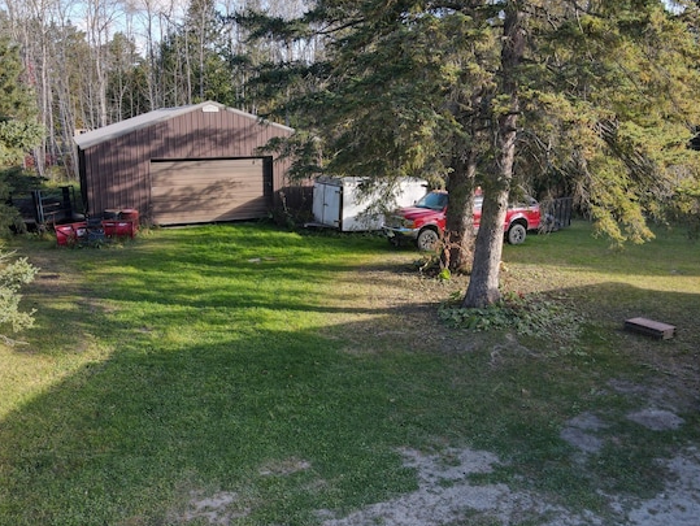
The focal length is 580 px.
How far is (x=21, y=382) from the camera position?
21.0 feet

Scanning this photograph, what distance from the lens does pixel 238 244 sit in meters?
14.5

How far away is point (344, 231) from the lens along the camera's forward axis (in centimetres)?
1589

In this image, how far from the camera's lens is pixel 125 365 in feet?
22.8

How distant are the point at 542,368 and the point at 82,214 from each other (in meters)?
14.2

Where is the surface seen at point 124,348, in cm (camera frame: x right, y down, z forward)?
(-295, 112, 749)

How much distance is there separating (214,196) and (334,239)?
13.8ft

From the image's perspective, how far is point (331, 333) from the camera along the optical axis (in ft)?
27.4

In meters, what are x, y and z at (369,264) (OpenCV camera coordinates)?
(0.42, 0.03, 12.82)

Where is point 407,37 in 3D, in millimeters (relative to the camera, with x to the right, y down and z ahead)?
(698, -2776, 7078)

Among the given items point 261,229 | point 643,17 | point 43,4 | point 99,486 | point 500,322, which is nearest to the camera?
point 99,486

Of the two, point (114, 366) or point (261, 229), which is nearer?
point (114, 366)

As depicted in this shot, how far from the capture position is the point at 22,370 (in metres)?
6.72

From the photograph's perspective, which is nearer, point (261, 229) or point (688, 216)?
point (688, 216)

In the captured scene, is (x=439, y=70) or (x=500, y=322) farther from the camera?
(x=500, y=322)

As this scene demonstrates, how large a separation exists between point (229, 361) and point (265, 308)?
2.27 meters

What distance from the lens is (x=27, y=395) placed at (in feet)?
20.0

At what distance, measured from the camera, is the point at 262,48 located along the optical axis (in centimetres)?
3068

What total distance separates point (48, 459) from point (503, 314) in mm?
6355

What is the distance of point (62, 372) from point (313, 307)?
401cm

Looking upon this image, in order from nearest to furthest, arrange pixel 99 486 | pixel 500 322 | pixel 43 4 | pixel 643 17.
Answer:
pixel 99 486
pixel 643 17
pixel 500 322
pixel 43 4

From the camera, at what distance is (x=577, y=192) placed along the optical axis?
8.09m

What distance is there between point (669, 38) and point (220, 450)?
661cm
